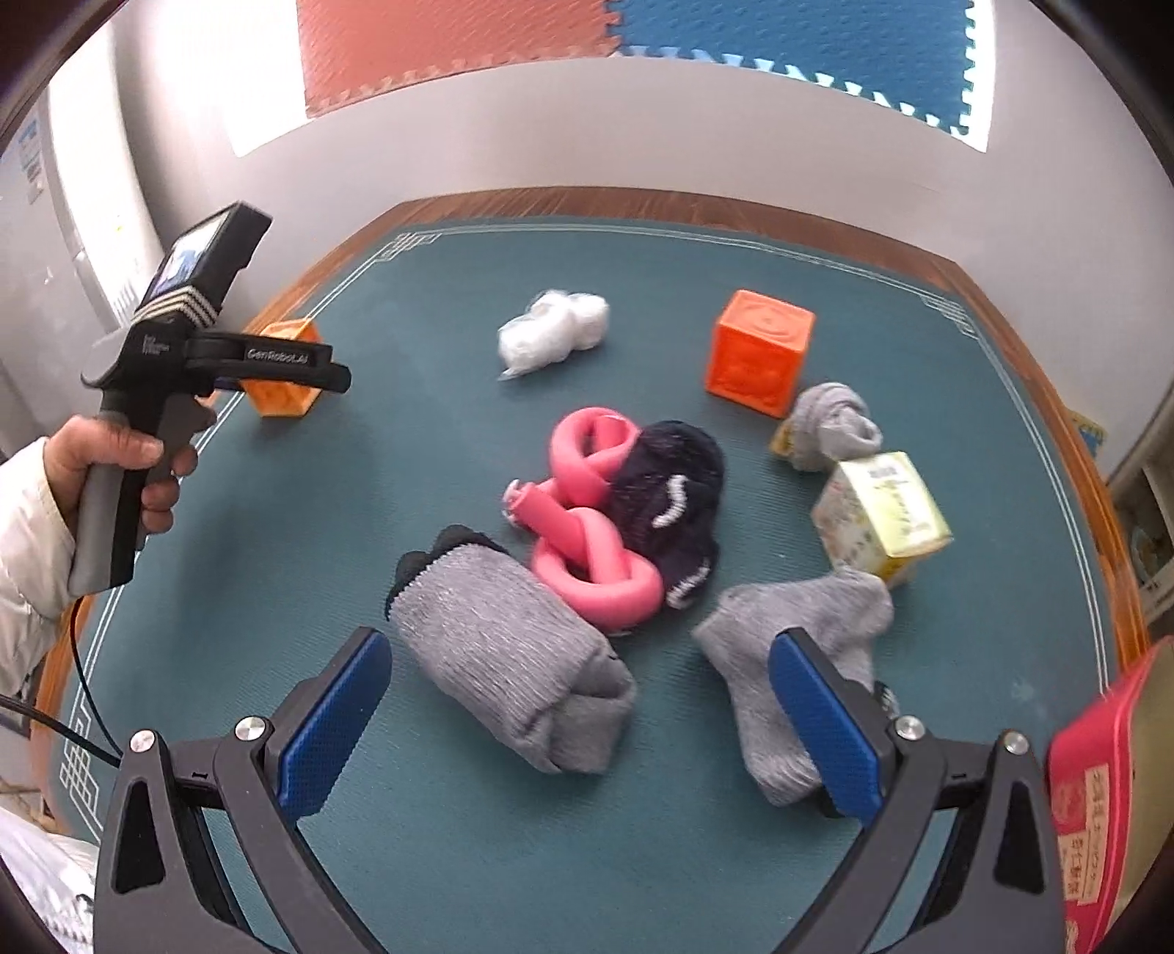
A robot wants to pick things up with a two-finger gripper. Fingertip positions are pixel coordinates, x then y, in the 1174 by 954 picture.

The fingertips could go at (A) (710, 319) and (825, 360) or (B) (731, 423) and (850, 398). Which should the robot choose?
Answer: A

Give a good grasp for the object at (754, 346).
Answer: [[706, 338], [813, 378]]

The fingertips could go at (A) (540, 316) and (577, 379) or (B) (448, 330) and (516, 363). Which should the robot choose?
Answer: A

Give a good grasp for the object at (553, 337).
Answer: [[495, 368], [616, 330]]

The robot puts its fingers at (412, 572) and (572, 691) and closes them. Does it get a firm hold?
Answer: No

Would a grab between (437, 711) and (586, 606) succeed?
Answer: Yes

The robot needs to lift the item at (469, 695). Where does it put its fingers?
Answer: [[426, 712], [579, 590]]

